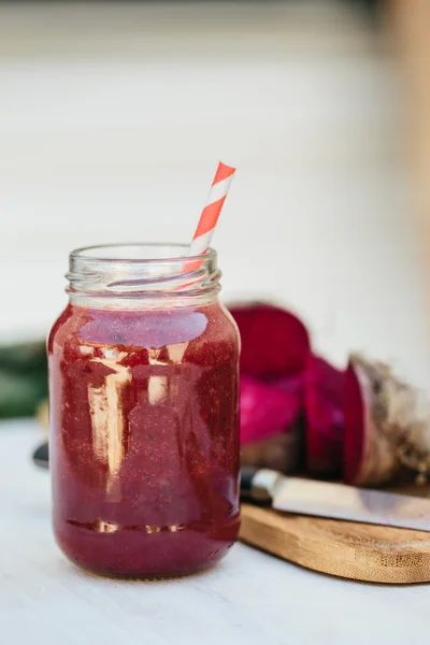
Prompt: depth from camera for the jar base
Give it in inches.
Response: 25.6

Prompt: depth from camera for the glass mason jar
Give it in inches.
Response: 25.4

Prompt: depth from camera for the jar rim
Give it in inches.
Response: 27.5

Prompt: depth from camera for the beetroot at pixel (372, 423)
Give it in inches.
Response: 29.5

Prompt: depth from camera for the red and white striped straw at pixel (212, 210)
Give it in inches.
Response: 25.9

Prompt: depth from camera for the threaded jar neck
Give it in inches.
Response: 25.6

Prompt: In this photo, does pixel (25, 410) lie less than 80 inches from the point the shot was taken from?
Response: yes

